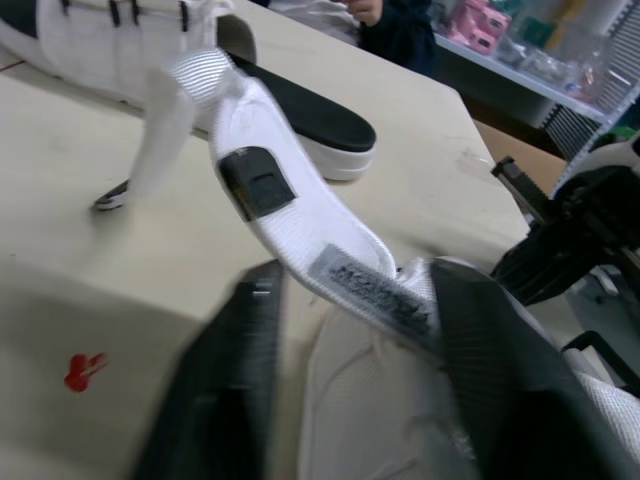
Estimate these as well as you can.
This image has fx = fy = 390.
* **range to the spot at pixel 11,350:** 5 inches
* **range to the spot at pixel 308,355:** 7 inches
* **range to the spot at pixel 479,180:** 16 inches
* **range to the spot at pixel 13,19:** 9 inches
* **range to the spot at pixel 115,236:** 7 inches
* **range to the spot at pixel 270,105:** 5 inches
